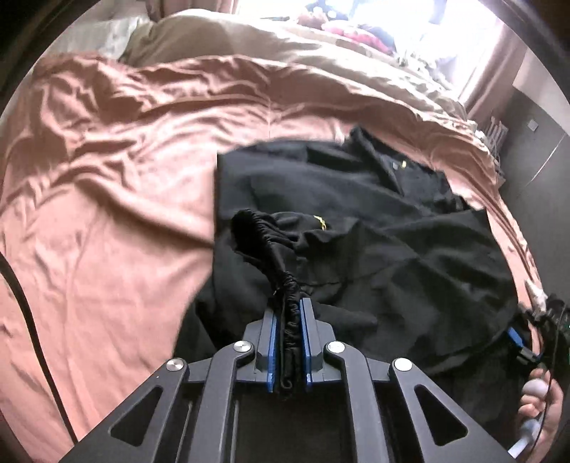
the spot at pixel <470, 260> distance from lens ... 24.5 centimeters
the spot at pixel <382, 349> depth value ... 16.3 centimeters
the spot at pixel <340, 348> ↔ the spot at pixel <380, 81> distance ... 81.1 centimeters
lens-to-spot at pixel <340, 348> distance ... 7.5 centimeters
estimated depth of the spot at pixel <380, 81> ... 53.3 centimeters
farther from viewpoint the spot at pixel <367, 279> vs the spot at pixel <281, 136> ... The spot at pixel <281, 136>
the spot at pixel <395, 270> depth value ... 20.9 centimeters
